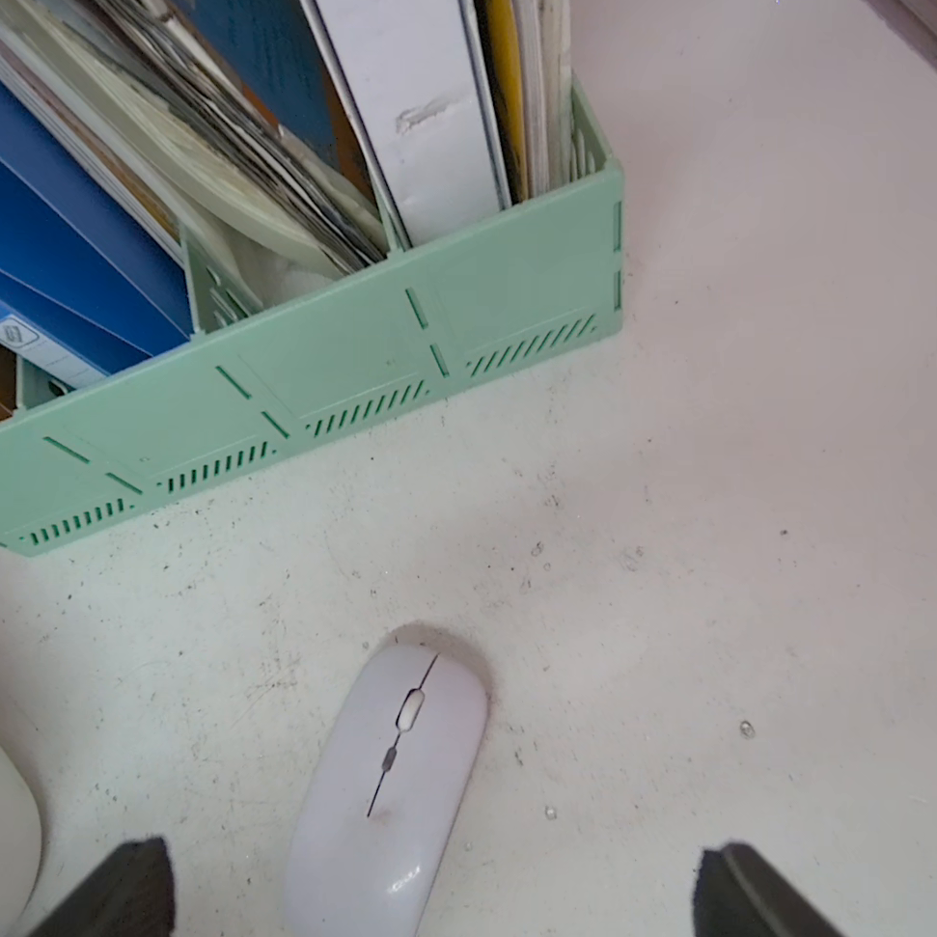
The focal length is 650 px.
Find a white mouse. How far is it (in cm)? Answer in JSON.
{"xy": [383, 797], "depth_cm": 24.1}
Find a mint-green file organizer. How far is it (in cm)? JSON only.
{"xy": [492, 299], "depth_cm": 26.3}
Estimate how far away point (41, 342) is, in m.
0.26
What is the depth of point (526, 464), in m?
0.30
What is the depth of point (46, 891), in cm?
29.0
